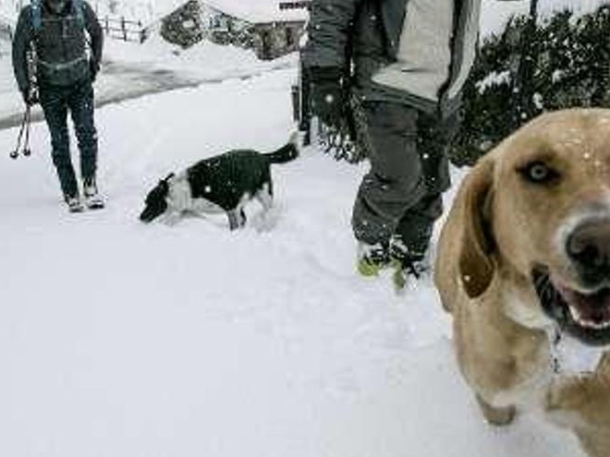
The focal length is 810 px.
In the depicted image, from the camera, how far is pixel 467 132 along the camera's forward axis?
6612 millimetres

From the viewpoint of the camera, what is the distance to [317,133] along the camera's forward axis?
9.65 metres

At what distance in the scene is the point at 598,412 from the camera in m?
1.94

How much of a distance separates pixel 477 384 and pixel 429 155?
1975mm

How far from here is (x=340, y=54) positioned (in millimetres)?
3659

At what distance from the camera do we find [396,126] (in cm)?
373

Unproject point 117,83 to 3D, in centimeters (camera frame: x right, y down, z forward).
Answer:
(-627, -487, 2707)

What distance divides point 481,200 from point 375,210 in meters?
1.91

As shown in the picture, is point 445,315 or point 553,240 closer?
point 553,240

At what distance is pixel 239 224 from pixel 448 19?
9.89 ft

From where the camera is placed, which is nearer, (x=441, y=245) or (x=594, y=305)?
(x=594, y=305)

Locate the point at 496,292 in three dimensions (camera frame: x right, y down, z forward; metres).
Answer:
(0.50, 0.17, 2.11)

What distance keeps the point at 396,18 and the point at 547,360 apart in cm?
201

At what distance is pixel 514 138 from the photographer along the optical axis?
1.98 m

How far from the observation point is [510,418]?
260 centimetres

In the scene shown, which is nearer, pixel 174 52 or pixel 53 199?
pixel 53 199

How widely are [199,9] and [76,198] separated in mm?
31547

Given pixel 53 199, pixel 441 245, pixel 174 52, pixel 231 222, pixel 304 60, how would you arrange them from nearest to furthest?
1. pixel 441 245
2. pixel 304 60
3. pixel 231 222
4. pixel 53 199
5. pixel 174 52

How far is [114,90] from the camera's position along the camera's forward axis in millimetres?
24807

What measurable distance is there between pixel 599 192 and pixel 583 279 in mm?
194

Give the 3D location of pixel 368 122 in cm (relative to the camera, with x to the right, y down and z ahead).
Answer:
(30, -50, 382)

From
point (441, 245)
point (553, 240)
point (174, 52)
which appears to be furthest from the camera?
point (174, 52)

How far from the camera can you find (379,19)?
3.71 metres
